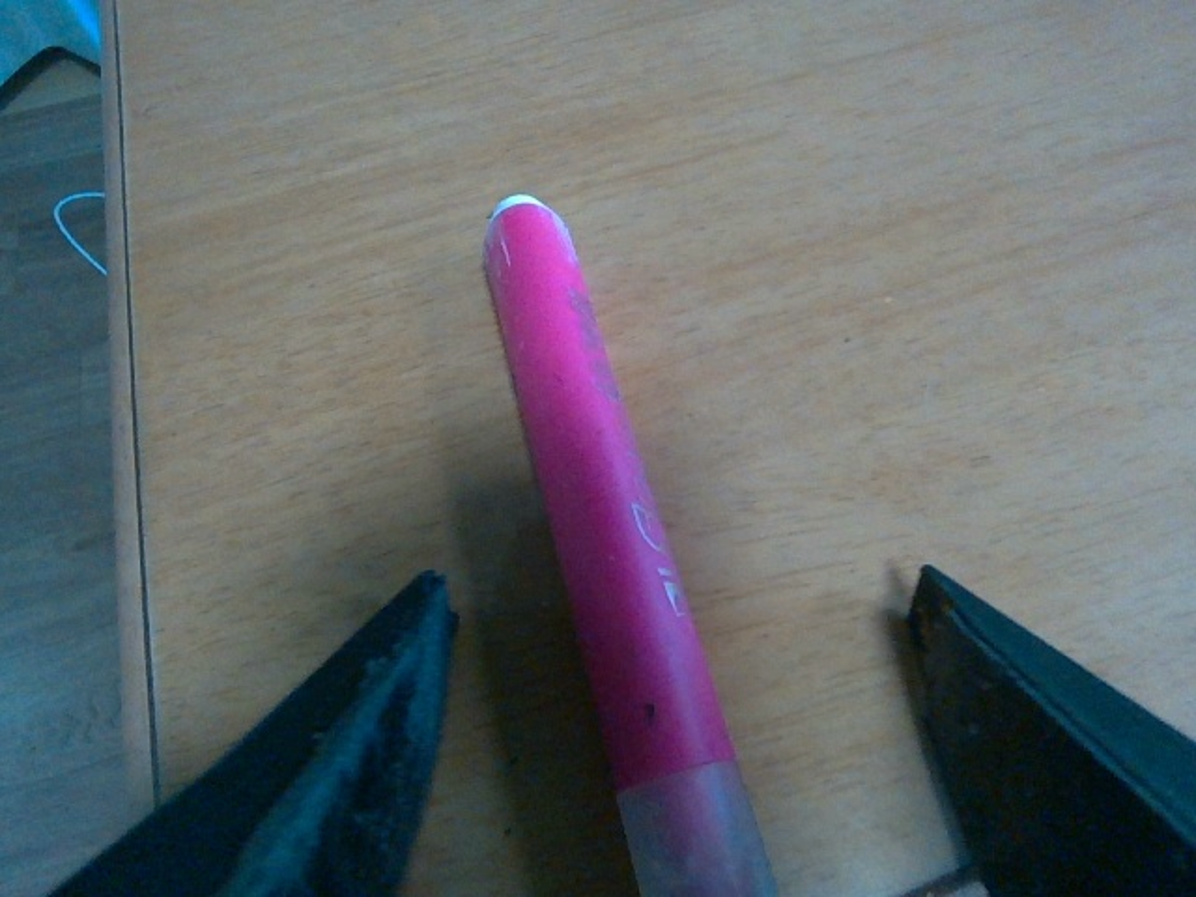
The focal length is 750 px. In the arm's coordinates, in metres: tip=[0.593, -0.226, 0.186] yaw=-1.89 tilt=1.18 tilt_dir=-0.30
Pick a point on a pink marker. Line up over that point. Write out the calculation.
Pink marker: at (696, 841)
Spot straight below the gripper: (672, 594)
Offset right in the image ≈ 0.001 m
Offset up in the image ≈ -0.031 m
Image right, in the arm's axes = (cos(yaw), sin(yaw)) = (cos(-1.89), sin(-1.89)) = (-0.314, -0.949)
Image up, in the arm's axes = (-sin(yaw), cos(yaw)) = (0.949, -0.314)
Move = offset right * image right + offset up * image up = 0.001 * (-0.314, -0.949) + (-0.031) * (0.949, -0.314) = (-0.030, 0.009) m
Goal = tip + move = (0.593, -0.226) + (-0.030, 0.009) = (0.563, -0.217) m
Distance to move = sqrt((-0.030)^2 + 0.009^2) = 0.031 m
Lined up already (within 0.02 m)? 0.031 >= 0.02, so no
